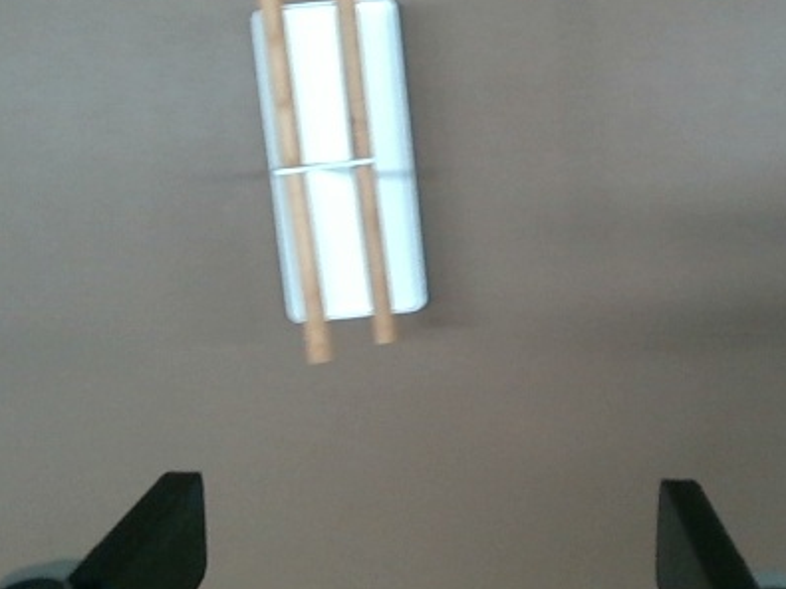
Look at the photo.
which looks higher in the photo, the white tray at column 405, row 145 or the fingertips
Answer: the white tray at column 405, row 145
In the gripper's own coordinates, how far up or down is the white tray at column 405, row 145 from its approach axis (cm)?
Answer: up by 9.1
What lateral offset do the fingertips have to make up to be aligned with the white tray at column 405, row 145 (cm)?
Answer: left by 4.7
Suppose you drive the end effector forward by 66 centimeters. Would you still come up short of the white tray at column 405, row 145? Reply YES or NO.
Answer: NO
